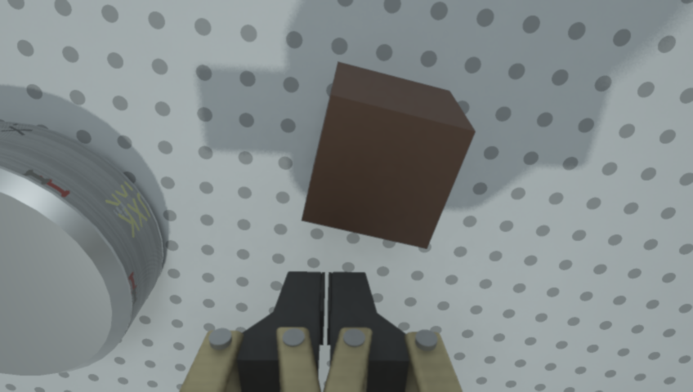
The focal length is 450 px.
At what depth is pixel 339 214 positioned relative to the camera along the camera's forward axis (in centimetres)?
12.0

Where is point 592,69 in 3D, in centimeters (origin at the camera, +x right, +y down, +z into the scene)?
(7.4, -3.8, 13.5)

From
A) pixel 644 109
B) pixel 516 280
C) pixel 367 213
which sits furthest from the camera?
pixel 516 280

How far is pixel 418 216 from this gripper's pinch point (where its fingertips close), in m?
0.031

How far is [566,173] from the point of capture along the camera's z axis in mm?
151

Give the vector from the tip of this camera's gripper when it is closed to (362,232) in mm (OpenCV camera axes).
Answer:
(10, -15, 3)

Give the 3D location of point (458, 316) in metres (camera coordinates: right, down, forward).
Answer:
(0.045, 0.049, 0.183)

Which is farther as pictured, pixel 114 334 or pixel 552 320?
pixel 552 320

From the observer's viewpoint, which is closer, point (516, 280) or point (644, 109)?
point (644, 109)

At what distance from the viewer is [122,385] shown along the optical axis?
0.686 ft

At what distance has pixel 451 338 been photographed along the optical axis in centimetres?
18.9

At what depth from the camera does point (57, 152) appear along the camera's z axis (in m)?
0.137

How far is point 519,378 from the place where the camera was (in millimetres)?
199

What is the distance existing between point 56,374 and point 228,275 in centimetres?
10.6

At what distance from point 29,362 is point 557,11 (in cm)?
20.1

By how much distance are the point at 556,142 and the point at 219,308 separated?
0.142 m

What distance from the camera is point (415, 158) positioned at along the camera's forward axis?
11.1cm

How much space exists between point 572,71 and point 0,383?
0.272 m

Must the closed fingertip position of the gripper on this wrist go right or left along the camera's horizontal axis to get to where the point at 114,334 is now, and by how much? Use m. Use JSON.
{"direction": "left", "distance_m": 0.070}

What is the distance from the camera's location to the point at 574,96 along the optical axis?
0.139 metres

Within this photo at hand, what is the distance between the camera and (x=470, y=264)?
17.1cm

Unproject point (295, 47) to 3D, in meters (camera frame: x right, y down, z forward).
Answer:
(-0.015, -0.044, 0.134)

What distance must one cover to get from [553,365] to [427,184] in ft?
0.429

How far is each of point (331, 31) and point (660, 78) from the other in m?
0.100

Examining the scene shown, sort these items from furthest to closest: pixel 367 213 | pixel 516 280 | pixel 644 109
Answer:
pixel 516 280
pixel 644 109
pixel 367 213

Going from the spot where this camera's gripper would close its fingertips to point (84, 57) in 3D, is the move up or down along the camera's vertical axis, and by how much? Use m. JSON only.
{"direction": "up", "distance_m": 0.067}
